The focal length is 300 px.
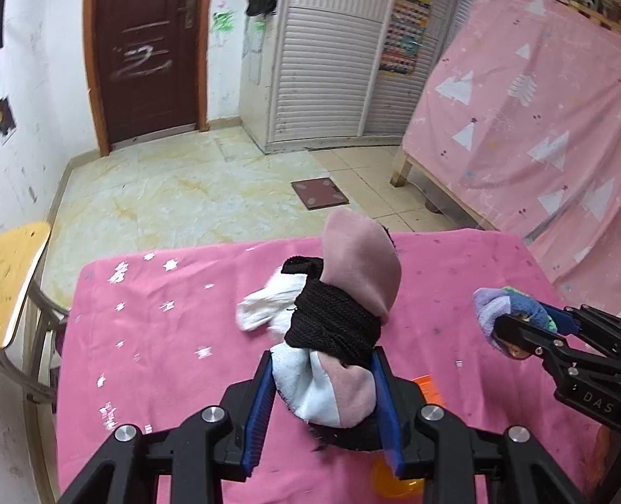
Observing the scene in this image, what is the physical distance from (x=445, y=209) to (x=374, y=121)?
3.284 feet

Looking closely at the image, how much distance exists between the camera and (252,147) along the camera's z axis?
1989 mm

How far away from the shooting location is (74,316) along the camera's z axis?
20.5 cm

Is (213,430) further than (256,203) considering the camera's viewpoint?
No

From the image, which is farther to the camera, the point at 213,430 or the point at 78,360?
the point at 78,360

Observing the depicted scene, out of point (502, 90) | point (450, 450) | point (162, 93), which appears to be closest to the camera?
point (450, 450)

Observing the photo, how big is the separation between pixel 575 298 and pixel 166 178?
2.261 m

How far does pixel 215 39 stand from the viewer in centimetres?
165.0

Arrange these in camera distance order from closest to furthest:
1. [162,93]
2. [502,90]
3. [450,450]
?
[450,450] → [502,90] → [162,93]

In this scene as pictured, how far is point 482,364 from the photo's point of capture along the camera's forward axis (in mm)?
229

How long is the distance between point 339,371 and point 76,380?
0.721ft

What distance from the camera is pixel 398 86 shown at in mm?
1953

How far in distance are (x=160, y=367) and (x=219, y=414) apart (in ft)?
0.509

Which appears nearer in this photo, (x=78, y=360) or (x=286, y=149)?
(x=78, y=360)

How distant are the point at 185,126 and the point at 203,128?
155 millimetres

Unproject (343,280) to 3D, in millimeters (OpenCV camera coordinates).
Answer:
(13, 12, 121)

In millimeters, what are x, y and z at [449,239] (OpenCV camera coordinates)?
(173, -19, 345)

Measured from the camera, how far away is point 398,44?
5.509 feet

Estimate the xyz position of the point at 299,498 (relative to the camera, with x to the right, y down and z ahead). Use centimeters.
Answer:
(-0.9, 15.6, 14.2)

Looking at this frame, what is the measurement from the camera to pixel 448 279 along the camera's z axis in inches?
11.71

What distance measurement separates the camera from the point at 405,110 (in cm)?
216.1

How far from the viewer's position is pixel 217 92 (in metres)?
1.983

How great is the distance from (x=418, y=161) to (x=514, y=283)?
4.773ft
